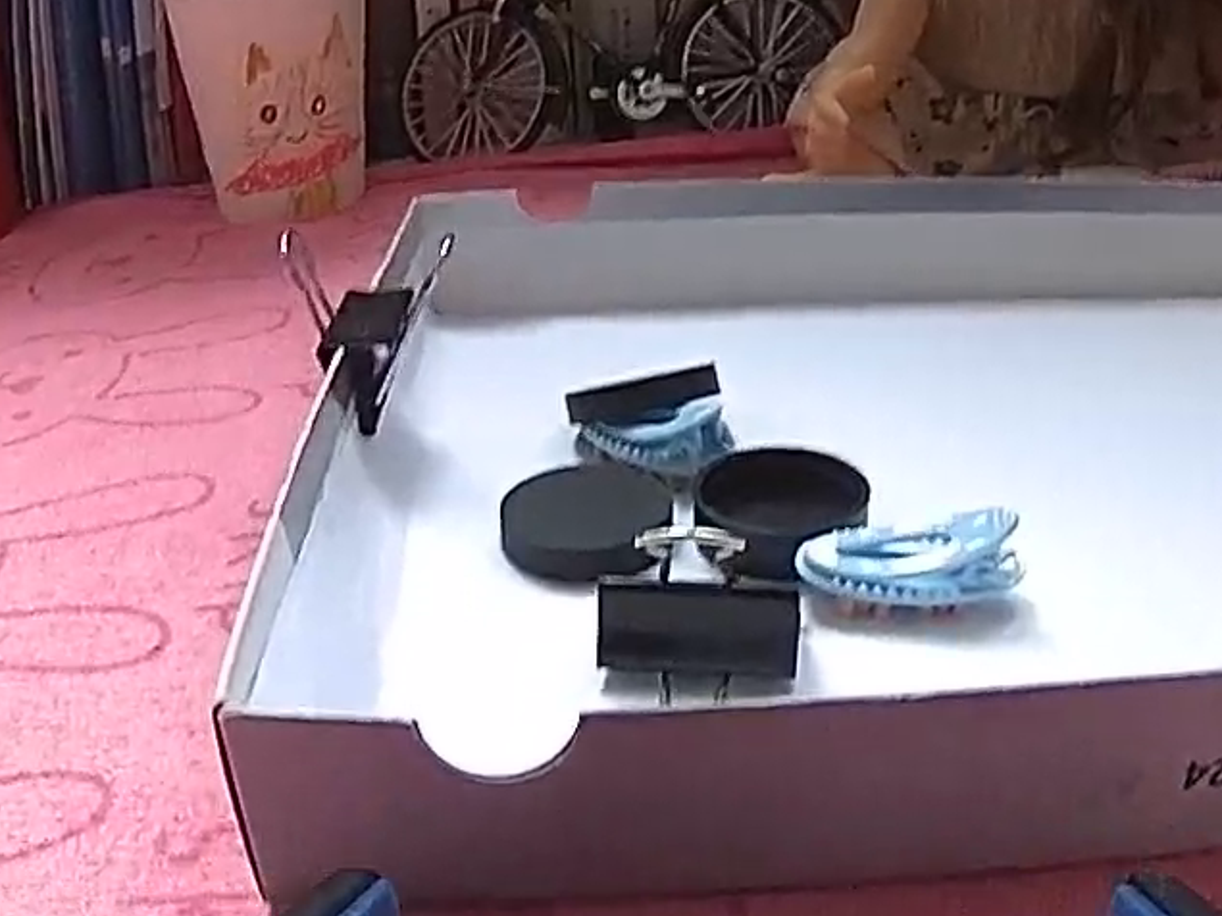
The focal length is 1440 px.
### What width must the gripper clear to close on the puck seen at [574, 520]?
3.1 centimetres

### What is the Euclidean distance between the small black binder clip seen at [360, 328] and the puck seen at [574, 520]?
6.3 centimetres

